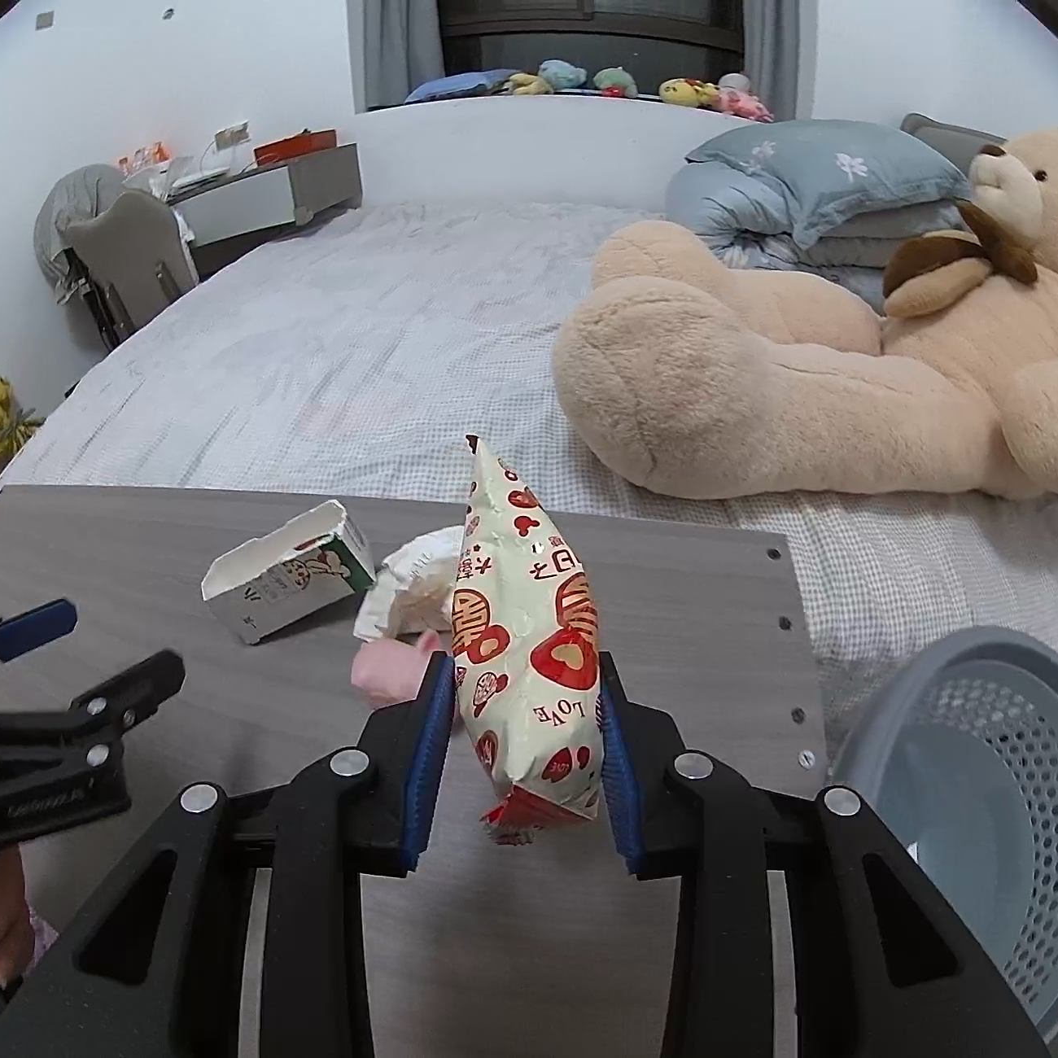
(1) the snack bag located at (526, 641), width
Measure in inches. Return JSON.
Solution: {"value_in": 1.4}
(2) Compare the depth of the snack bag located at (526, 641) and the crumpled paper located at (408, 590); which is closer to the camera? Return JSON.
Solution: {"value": "snack bag"}
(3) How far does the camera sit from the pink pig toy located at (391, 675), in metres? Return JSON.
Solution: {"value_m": 0.185}
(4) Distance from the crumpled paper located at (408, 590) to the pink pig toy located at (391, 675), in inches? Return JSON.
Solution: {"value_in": 1.6}
